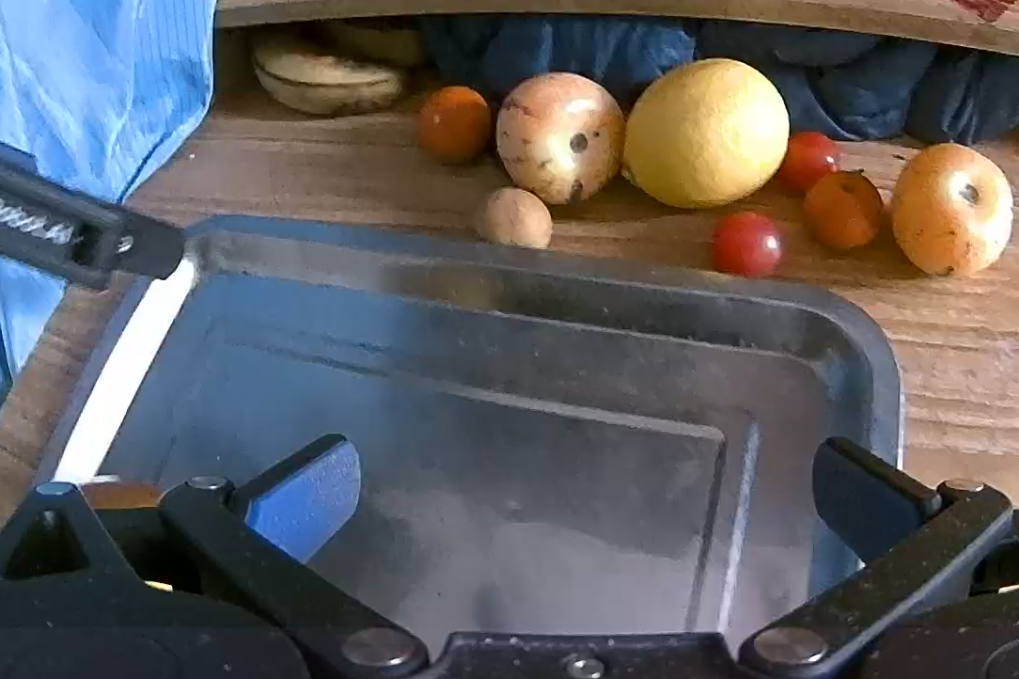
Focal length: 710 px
**Question:** How far should the jaws open to grab the lemon at column 707, row 132?
[1] 9.6 centimeters [2] 6.1 centimeters
**Answer:** 2

**Question:** need width of the small brown fruit at column 513, row 218
[1] 3.0 centimeters [2] 1.7 centimeters [3] 1.0 centimeters
**Answer:** 1

**Question:** How much jaw opening does the pale apple at column 561, row 134 require?
[1] 3.2 centimeters [2] 4.8 centimeters [3] 2.1 centimeters
**Answer:** 2

**Question:** what's the real distance the steel tray at column 539, row 369 to the pale apple at column 561, row 134
[1] 8.4 centimeters [2] 5.0 centimeters [3] 3.0 centimeters [4] 14.3 centimeters
**Answer:** 1

**Question:** Which one is farther, camera-wise: the orange apple at column 950, row 208 or the small brown fruit at column 513, row 218?
[1] the small brown fruit [2] the orange apple
**Answer:** 1

